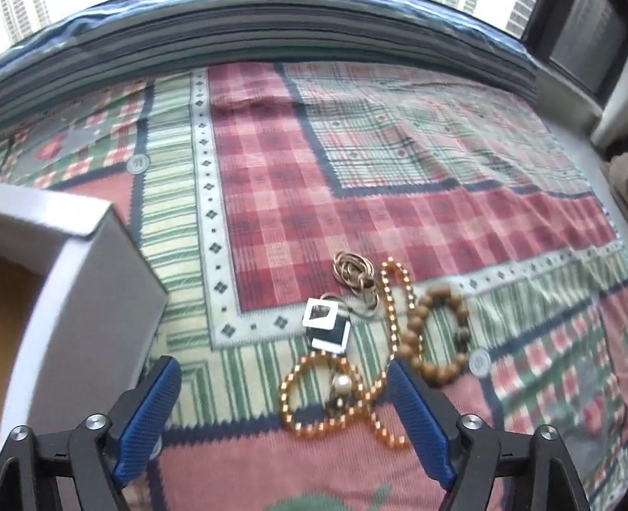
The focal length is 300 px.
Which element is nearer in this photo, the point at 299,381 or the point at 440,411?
the point at 440,411

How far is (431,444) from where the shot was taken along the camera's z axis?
0.217ft

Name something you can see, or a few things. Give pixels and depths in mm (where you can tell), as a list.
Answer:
- white rectangular cardboard box (92,299): 103 mm
- brown wooden bead bracelet (436,332)
- woven patchwork cloth (382,163): 288 mm
- small black-and-white square tag (327,323): 196 mm
- gold bead chain (334,395)

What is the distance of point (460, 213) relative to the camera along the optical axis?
0.266 meters

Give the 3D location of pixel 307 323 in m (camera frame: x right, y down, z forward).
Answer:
(-0.004, 0.045, 0.195)

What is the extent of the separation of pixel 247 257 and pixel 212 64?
0.307m

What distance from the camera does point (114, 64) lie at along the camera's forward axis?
0.934 ft

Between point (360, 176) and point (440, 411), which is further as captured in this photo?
point (360, 176)

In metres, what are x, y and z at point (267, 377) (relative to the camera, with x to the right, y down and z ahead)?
(-0.028, 0.076, 0.175)

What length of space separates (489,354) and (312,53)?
436mm

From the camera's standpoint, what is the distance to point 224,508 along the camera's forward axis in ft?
0.415

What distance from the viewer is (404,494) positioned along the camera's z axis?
0.475 feet

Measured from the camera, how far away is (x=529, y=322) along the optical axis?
0.727 ft

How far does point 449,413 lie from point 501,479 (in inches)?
7.23

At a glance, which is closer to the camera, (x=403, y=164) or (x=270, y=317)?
(x=270, y=317)

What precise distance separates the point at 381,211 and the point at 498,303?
13.3 centimetres

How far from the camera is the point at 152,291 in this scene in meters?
0.162

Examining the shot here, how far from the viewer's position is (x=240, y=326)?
18.8cm
